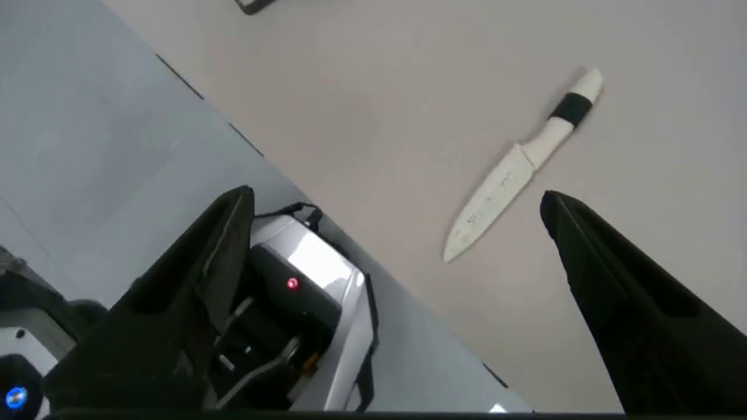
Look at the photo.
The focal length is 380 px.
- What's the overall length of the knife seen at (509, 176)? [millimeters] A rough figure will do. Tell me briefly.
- around 216 millimeters
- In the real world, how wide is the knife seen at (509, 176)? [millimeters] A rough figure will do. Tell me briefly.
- Maybe 27 millimeters.
